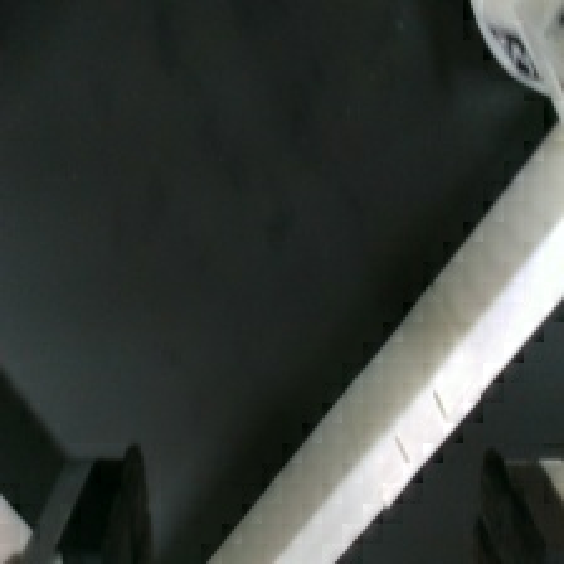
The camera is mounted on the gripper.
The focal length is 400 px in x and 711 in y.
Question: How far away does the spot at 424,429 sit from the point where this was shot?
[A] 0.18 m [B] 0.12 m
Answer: A

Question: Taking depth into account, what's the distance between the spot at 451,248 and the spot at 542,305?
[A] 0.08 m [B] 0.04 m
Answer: B

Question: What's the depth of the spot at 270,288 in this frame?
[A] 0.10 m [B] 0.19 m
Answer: B

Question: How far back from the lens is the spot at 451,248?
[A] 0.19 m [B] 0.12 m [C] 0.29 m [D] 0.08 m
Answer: A

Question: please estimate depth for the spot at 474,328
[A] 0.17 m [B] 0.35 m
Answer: A

